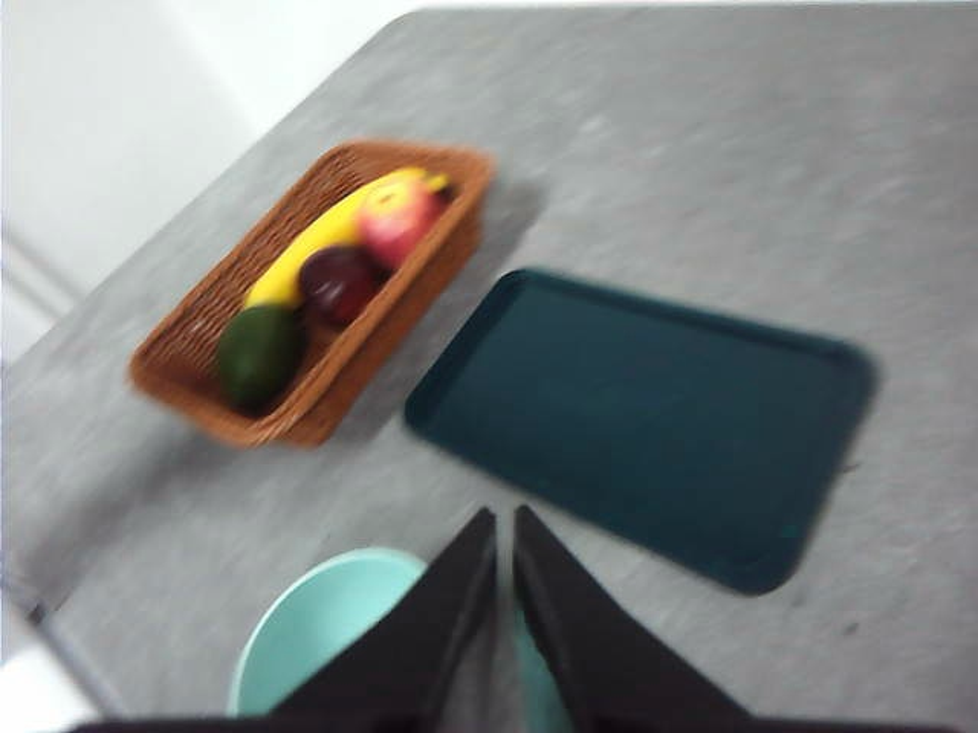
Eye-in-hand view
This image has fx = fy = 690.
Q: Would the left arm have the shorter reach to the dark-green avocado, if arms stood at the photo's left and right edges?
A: yes
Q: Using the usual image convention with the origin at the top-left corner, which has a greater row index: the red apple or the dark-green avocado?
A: the dark-green avocado
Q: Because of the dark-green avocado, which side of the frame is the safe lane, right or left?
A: right
